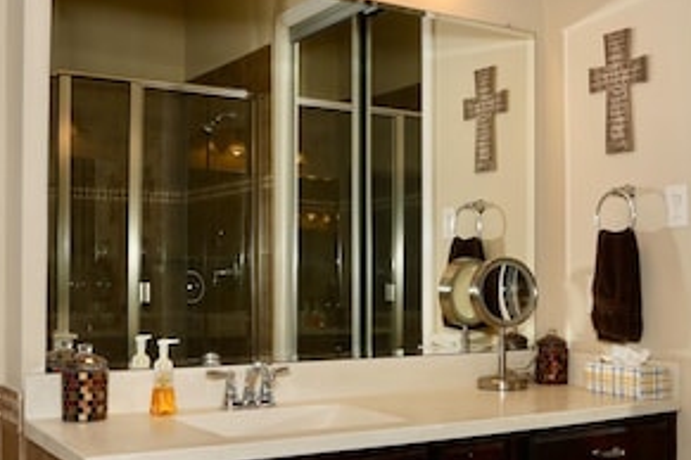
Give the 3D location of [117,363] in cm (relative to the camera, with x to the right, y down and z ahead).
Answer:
(-61, 36, 260)

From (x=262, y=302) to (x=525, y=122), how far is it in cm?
118

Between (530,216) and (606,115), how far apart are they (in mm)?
444

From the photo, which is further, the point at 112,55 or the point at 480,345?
the point at 480,345

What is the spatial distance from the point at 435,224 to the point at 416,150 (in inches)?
9.9

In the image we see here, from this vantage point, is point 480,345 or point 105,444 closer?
point 105,444

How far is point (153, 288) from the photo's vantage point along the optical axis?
2663 mm

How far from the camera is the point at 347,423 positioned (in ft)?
8.46

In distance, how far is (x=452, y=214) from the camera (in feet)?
10.5

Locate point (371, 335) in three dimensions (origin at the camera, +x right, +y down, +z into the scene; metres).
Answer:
(0.08, 0.33, 3.00)

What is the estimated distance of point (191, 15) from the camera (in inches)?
109

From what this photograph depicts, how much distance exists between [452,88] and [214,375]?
1.28 meters

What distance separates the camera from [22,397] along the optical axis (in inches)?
95.8

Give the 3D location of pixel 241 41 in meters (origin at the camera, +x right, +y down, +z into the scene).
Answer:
(-0.30, -0.55, 2.86)

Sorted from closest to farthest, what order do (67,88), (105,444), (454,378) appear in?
(105,444), (67,88), (454,378)

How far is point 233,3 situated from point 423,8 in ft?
2.19

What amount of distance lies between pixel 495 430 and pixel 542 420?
0.53 feet

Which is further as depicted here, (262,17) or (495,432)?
(262,17)

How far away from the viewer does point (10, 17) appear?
105 inches

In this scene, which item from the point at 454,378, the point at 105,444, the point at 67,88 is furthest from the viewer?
the point at 454,378

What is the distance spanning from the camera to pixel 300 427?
2.62 meters

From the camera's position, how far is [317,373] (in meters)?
2.85

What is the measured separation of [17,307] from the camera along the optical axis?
2.51 m
